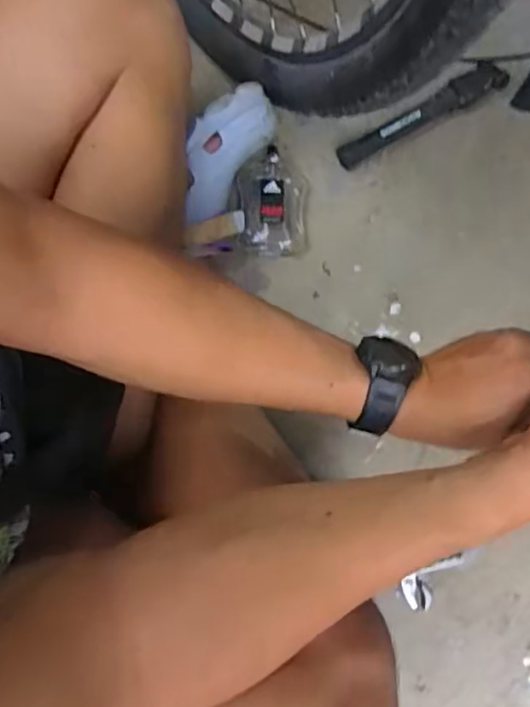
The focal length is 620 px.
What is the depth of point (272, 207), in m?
0.660
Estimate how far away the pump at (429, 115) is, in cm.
69.5
